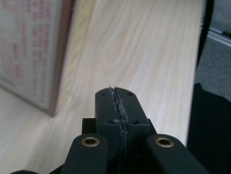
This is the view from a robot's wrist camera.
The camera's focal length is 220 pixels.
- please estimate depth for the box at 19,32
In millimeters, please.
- About 93 millimeters from the camera.
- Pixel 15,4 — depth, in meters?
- Approximately 0.082 meters.
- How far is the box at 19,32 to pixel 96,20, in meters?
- About 0.110 meters, straight-line.
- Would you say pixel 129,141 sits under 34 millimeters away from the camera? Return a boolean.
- False
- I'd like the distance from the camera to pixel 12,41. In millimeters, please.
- Roughly 99 millimeters from the viewpoint.
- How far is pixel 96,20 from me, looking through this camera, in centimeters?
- Depth: 19.5 centimeters.
